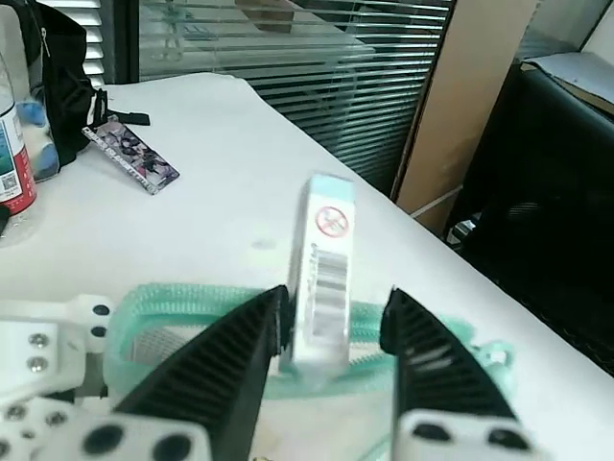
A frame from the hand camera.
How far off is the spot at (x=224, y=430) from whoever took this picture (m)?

I'd say 0.082 m.

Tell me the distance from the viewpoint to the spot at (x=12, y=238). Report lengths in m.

Depth: 0.392 m.

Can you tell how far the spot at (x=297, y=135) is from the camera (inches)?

26.5 in or so.

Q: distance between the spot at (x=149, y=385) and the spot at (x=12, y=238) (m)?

0.386 m or so.

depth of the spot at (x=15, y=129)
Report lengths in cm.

Maybe 33.9 cm.

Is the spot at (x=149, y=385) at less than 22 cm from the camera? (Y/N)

Y

